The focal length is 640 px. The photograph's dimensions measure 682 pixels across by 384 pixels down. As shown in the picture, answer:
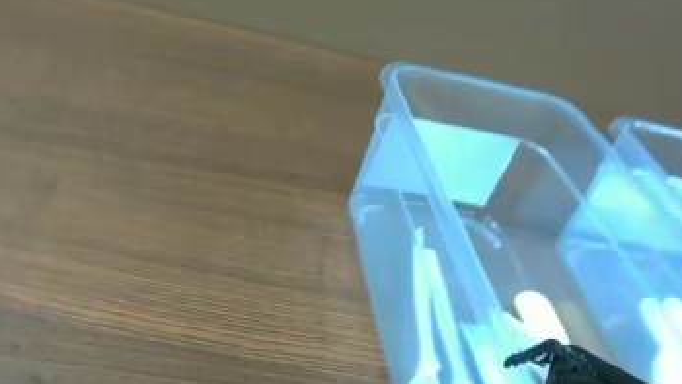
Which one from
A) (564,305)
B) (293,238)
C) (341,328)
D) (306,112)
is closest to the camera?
(341,328)

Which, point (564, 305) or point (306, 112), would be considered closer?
point (564, 305)

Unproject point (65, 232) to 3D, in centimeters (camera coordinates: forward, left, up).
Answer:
(32.4, 14.8, -2.2)

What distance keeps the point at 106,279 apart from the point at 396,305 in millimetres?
153

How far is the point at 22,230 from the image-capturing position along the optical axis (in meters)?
0.31

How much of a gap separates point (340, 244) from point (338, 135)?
12.7cm

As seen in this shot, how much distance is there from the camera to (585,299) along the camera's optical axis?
1.411 ft

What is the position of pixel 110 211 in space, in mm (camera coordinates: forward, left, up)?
(347, 132, -11)

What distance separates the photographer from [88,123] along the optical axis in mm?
404

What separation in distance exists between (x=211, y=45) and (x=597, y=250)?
0.34 meters

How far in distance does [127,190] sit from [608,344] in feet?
0.98

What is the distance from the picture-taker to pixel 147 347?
0.29m

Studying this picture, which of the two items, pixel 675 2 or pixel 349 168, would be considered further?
pixel 675 2

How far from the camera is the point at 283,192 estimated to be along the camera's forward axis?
0.42 metres

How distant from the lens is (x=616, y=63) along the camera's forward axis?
66.9 centimetres

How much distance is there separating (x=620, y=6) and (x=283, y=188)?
40.6cm

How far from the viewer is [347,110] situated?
53.3cm

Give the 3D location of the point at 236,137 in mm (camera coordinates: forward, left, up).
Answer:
(448, 76, 39)

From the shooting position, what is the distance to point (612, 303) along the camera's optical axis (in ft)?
1.37

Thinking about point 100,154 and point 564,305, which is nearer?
point 100,154

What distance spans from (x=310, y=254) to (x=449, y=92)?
13.1 centimetres

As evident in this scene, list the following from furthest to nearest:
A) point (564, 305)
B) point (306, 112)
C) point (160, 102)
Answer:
point (306, 112) > point (160, 102) > point (564, 305)

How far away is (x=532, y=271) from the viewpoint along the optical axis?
0.43 meters
